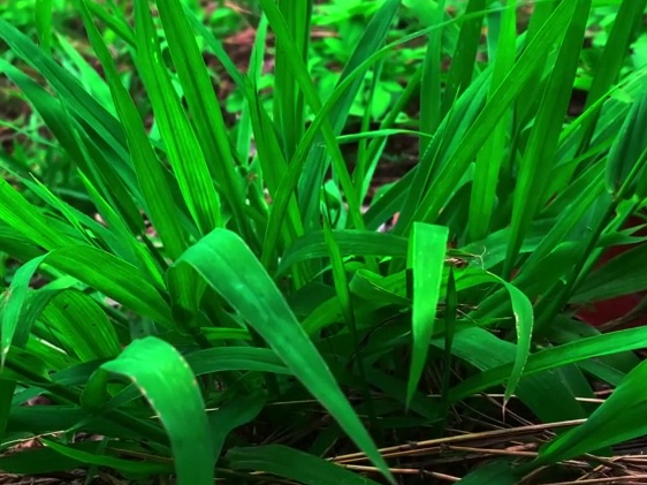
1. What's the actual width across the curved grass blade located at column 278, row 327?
1.3 centimeters
